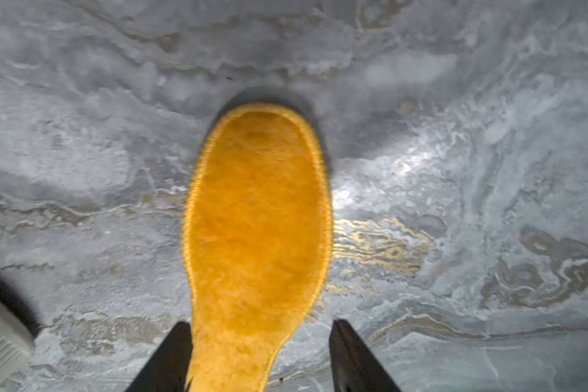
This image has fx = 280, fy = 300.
Euclidean distance to the fuzzy orange insole at <257, 241> from fingertips ... 5.1 cm.
